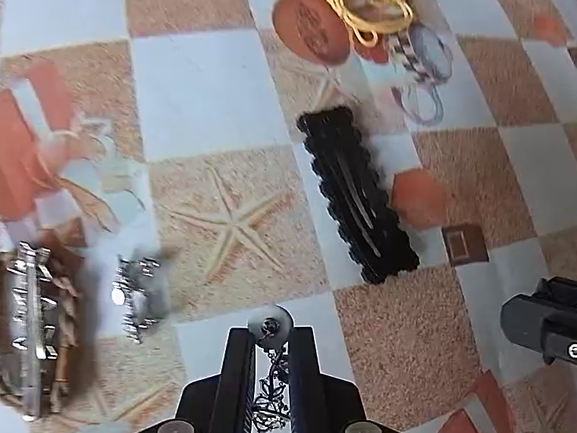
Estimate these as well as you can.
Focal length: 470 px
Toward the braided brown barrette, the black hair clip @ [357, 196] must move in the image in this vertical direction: down.
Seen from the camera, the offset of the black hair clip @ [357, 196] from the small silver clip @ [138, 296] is 8.7 cm right, 3.9 cm up and 3.0 cm forward.
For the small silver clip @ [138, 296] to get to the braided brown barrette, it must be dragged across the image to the left.
